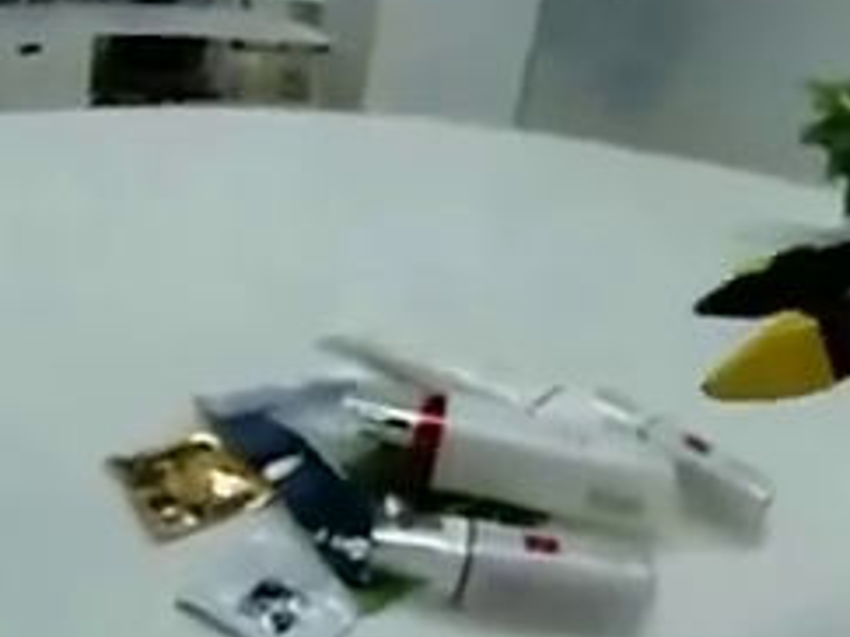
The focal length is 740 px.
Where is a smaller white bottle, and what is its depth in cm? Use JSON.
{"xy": [473, 446], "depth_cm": 34.0}
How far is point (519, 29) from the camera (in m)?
2.74
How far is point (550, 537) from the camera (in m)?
0.30
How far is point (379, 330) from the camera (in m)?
0.49
